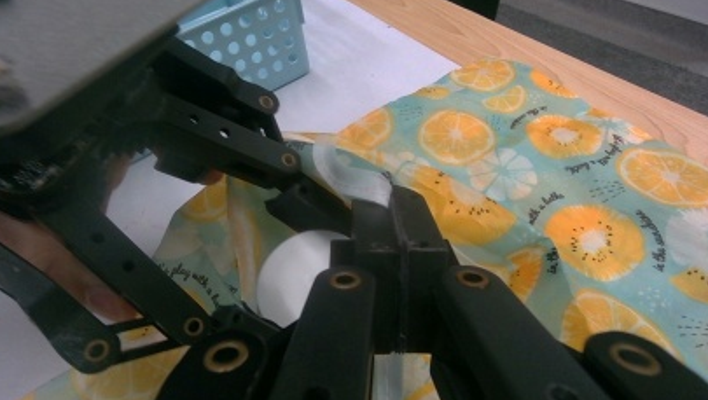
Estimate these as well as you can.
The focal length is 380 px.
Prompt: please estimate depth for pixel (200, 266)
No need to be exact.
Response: 20 centimetres

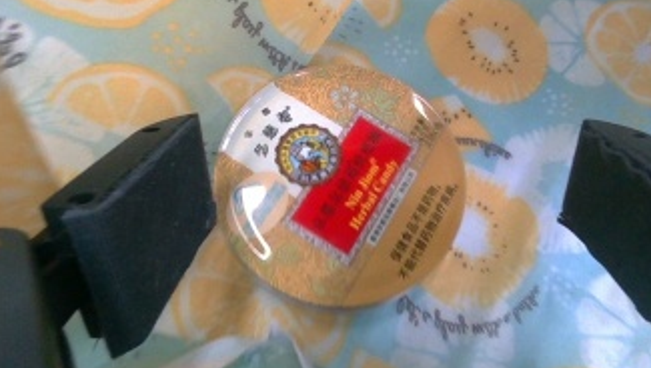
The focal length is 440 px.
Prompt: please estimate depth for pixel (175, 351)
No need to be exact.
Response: 13 centimetres

